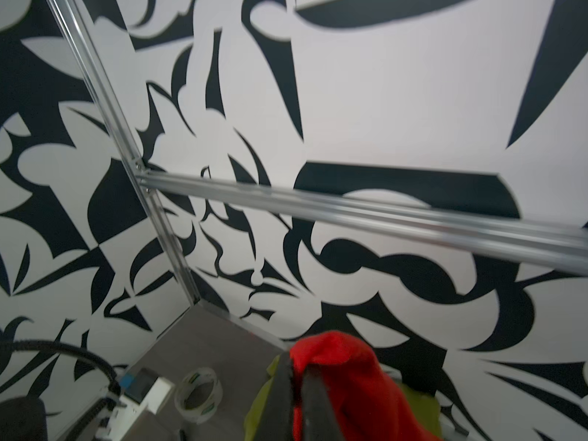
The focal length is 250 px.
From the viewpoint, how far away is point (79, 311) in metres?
0.593

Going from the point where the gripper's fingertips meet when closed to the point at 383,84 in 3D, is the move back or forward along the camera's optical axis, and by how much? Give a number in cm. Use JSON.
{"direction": "forward", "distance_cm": 17.4}

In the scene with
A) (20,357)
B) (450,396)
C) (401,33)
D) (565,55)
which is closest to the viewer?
(565,55)

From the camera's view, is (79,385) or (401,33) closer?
(401,33)

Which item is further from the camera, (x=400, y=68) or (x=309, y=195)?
(x=309, y=195)

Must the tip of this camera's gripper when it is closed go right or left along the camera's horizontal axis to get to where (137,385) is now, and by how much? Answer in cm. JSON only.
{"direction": "left", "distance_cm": 19.0}

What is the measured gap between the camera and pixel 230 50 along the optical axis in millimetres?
350

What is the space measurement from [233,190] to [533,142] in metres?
0.398

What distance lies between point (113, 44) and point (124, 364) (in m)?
0.737

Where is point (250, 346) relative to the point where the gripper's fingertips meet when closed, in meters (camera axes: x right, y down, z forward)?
(-0.114, 0.258, 0.555)

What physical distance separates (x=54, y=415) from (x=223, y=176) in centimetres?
66.0

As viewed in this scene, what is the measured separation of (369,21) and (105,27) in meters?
0.500

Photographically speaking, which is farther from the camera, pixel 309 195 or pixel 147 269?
pixel 147 269

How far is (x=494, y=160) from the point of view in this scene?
0.796 feet

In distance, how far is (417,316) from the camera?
40.0 centimetres

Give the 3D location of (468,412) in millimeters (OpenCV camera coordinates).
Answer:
(303, 312, 419)

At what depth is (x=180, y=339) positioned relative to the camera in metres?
0.692

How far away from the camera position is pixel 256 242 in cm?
54.6

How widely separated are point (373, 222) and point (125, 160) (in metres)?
0.607

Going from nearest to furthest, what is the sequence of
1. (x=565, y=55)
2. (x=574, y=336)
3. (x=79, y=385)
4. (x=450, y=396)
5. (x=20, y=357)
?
1. (x=565, y=55)
2. (x=574, y=336)
3. (x=450, y=396)
4. (x=20, y=357)
5. (x=79, y=385)

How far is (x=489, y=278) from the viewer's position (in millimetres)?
302

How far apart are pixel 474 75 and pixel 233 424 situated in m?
0.653

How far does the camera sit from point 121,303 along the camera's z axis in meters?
0.668

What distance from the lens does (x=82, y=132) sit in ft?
1.791

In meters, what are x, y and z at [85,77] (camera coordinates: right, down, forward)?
(-0.438, -0.282, 0.532)

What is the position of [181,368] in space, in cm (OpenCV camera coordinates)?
(-28.2, 34.7, 62.4)

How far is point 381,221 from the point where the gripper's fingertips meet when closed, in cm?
26.1
